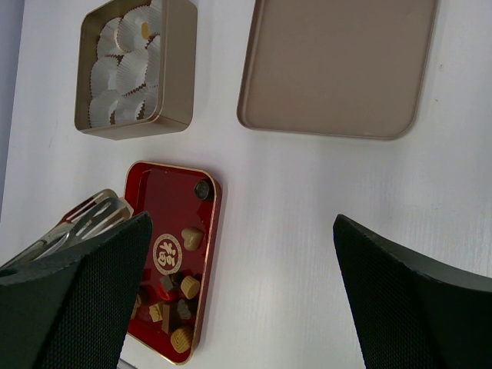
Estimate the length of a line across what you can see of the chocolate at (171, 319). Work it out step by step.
True span: about 3.5 cm
Edge pixels: (171, 304), (171, 333)
Span in the image = 333 - 304 = 29 px
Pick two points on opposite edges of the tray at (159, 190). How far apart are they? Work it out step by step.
True span: about 23.8 cm
Edge pixels: (150, 348), (177, 167)
Span in the image = sqrt((177 - 150)^2 + (348 - 167)^2) = 183 px
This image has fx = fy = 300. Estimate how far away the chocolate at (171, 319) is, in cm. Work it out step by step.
Distance from the camera = focal length * true span / span in the image = 300 * 3.5 / 29 = 36.2 cm
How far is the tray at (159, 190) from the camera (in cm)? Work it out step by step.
Distance from the camera = focal length * true span / span in the image = 300 * 23.8 / 183 = 39.0 cm
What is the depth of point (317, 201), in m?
0.307
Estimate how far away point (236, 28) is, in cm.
37.6
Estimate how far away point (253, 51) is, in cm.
36.0
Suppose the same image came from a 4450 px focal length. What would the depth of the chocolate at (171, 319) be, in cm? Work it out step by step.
Distance from the camera = focal length * true span / span in the image = 4450 * 3.5 / 29 = 537.1 cm
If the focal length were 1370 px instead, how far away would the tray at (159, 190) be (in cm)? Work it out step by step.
Distance from the camera = focal length * true span / span in the image = 1370 * 23.8 / 183 = 178.2 cm
